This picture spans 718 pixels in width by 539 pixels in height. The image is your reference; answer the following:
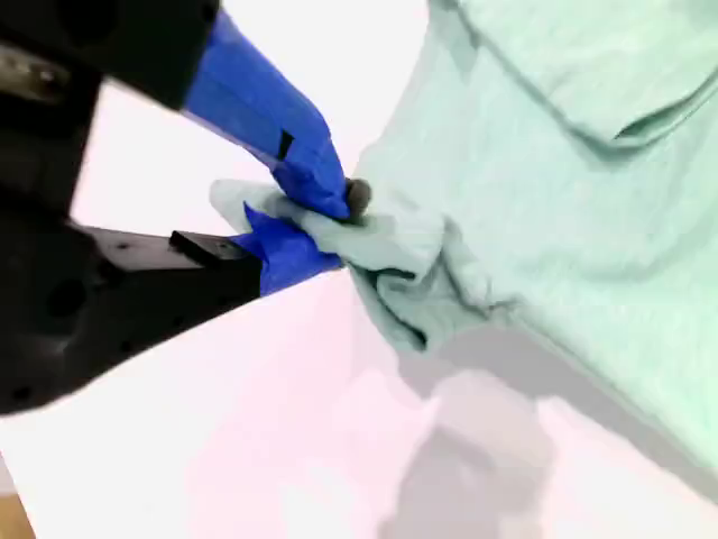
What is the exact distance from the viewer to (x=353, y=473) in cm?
16.0

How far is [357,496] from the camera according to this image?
15.7 centimetres

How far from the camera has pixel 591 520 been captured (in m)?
0.12

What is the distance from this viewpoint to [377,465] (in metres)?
0.16

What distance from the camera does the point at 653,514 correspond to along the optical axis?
0.11m
